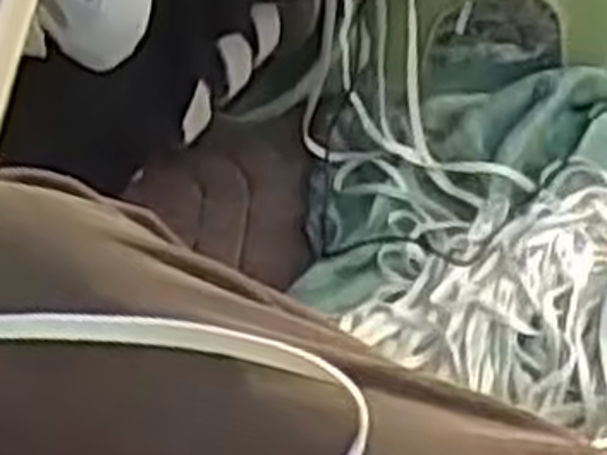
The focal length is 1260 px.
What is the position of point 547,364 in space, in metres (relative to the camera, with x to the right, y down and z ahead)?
(0.168, 0.094, 0.921)

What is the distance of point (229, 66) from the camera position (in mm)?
1035

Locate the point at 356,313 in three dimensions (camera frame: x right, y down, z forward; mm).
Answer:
(37, 61, 923)

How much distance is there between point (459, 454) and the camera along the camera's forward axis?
0.423 meters

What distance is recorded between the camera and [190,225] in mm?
1123

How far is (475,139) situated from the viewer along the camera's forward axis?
3.688 feet

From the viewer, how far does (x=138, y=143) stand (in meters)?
1.072

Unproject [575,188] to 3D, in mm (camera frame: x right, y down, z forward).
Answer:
(221, -34, 1077)

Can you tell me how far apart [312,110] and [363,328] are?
0.841ft

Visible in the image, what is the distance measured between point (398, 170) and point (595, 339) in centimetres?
23.1

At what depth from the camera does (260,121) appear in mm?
1093

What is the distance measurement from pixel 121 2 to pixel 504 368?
371 millimetres

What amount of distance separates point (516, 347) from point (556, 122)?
281mm

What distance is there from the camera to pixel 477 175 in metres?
1.080

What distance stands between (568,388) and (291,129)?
0.331 m

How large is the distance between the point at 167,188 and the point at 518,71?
341mm

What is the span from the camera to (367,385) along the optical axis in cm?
42.7

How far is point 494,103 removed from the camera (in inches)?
45.41
